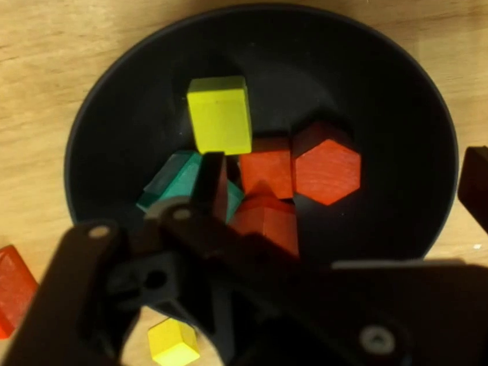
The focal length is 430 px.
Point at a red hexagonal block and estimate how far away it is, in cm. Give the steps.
Position in the image: (327, 161)
Edge pixels: (326, 123), (326, 204)
Size in pixels = 204 − 123 = 81 px
Real size ≈ 4.4 cm
Depth = focal length × real size / size in pixels = 430 × 4.4 / 81 = 23.4 cm
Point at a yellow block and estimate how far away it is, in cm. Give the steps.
Position in the image: (216, 94)
Edge pixels: (191, 119), (249, 113)
Size in pixels = √((249 − 191)² + (119 − 113)²) = 58 px
Real size ≈ 2.8 cm
Depth = focal length × real size / size in pixels = 430 × 2.8 / 58 = 20.8 cm
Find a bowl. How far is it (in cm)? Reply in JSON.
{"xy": [330, 72], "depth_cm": 21.9}
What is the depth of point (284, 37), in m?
0.21
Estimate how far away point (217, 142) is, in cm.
21.2
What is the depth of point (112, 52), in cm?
21.5
